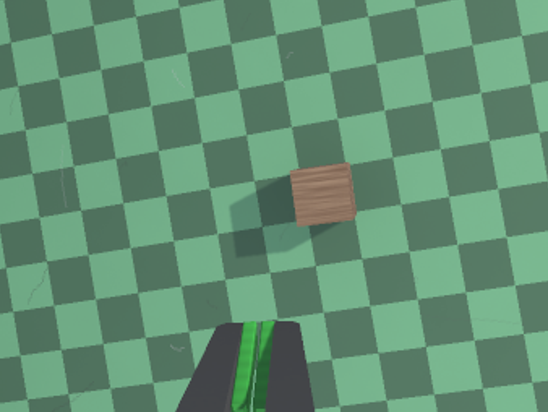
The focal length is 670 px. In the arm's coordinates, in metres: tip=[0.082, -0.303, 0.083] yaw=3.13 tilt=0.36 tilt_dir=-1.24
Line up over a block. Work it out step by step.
Block: pixel (323, 193)
Where the gripper would land: (340, 222)
Gap right in the image: about -0.004 m
Gap up in the image: about 0.014 m
Image right, in the arm's axes = (cos(yaw), sin(yaw)) = (cos(3.13), sin(3.13)) = (-1.000, 0.012)
Image up, in the arm's axes = (-sin(yaw), cos(yaw)) = (-0.012, -1.000)
Move = gap right * image right + gap up * image up = -0.004 * (-1.000, 0.012) + 0.014 * (-0.012, -1.000) = (0.004, -0.014) m
New position = tip + move = (0.082, -0.303) + (0.004, -0.014) = (0.086, -0.317) m
Distance to move = sqrt(0.004^2 + (-0.014)^2) = 0.015 m
Lined up before the move (within 0.02 m)? 0.015 < 0.02, so yes
